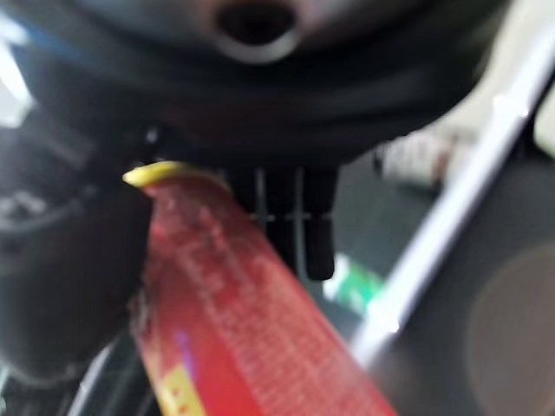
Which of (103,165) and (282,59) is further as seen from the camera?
(103,165)

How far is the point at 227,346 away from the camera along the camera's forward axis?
0.085 m

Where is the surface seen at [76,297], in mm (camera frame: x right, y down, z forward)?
(-60, 25, 80)

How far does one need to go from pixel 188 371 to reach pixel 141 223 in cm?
5.0

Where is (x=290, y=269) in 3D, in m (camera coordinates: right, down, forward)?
(0.008, 0.027, 0.132)

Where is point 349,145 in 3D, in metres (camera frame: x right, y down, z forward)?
(0.020, -0.019, 0.070)

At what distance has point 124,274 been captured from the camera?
0.301 feet

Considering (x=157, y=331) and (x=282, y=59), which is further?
(x=157, y=331)

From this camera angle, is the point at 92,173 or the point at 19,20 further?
the point at 92,173

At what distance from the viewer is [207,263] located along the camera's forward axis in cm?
9.2

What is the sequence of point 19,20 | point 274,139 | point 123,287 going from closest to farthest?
point 19,20 → point 274,139 → point 123,287

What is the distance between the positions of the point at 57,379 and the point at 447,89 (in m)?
0.142

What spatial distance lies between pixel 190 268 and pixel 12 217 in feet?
0.163

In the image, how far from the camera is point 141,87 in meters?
0.050

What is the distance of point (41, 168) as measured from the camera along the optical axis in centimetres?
7.0

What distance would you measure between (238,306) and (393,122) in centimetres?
7.4

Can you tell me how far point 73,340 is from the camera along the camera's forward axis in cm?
8.5

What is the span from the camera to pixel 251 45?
0.155 feet

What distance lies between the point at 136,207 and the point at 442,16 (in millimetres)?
85

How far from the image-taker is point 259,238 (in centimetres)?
10.3

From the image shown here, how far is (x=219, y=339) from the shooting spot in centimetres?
8.6

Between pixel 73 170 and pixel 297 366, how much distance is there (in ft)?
0.286

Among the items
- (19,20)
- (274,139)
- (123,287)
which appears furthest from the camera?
(123,287)
